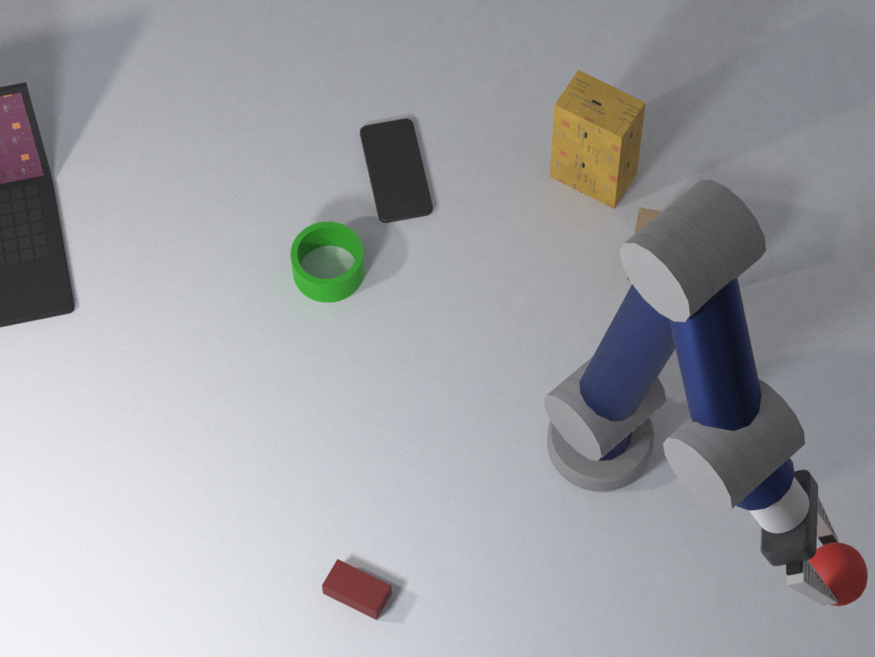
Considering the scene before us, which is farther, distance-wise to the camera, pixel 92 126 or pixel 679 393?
pixel 92 126

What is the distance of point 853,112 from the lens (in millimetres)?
3201

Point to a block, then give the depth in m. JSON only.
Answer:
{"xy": [356, 589], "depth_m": 2.864}

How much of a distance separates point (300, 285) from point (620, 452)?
0.471 m

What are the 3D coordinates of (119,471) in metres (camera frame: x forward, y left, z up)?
(2.969, 0.394, -0.177)

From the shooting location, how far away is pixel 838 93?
126.62 inches

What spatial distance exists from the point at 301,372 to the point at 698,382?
29.30 inches

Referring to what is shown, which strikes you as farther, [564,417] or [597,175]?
[597,175]

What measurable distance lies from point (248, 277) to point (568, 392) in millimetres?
502

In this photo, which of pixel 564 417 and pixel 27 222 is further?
pixel 27 222

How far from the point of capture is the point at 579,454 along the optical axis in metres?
2.935

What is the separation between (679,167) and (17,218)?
873 millimetres

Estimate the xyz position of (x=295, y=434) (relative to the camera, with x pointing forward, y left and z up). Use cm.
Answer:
(299.0, 17.7, -13.3)

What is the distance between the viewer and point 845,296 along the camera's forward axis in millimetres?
3072

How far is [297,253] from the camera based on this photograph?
3055 mm

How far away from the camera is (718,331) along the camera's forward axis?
94.46 inches

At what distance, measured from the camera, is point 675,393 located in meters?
3.011

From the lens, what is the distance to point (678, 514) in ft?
9.628
